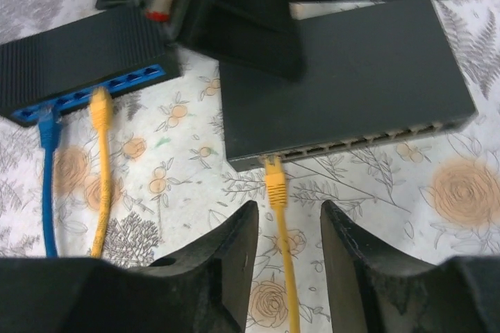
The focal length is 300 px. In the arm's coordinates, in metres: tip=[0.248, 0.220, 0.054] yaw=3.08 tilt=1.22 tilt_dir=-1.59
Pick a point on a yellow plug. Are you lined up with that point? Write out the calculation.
Yellow plug: at (273, 182)
Going straight down, the gripper lands at: (299, 223)
Offset right in the image: about -0.014 m
Offset up in the image: about 0.023 m
Image right, in the arm's axes = (cos(yaw), sin(yaw)) = (cos(3.08), sin(3.08)) = (-0.998, 0.062)
Image up, in the arm's axes = (-sin(yaw), cos(yaw)) = (-0.062, -0.998)
Move = offset right * image right + offset up * image up = -0.014 * (-0.998, 0.062) + 0.023 * (-0.062, -0.998) = (0.013, -0.024) m
New position = tip + move = (0.248, 0.220) + (0.013, -0.024) = (0.261, 0.196) m
Length of the move = sqrt(0.013^2 + (-0.024)^2) = 0.027 m
Lined up (within 0.02 m)? 0.027 >= 0.02, so no
